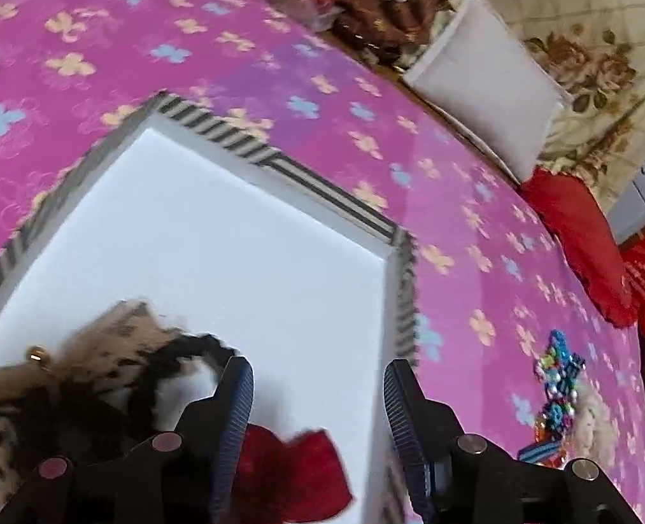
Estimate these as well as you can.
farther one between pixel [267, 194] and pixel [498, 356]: pixel [498, 356]
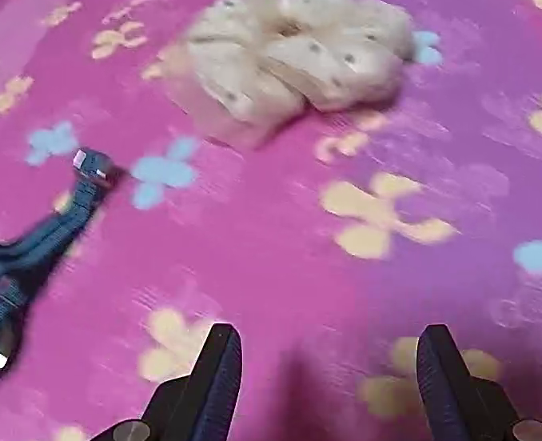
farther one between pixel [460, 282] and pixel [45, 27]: pixel [45, 27]
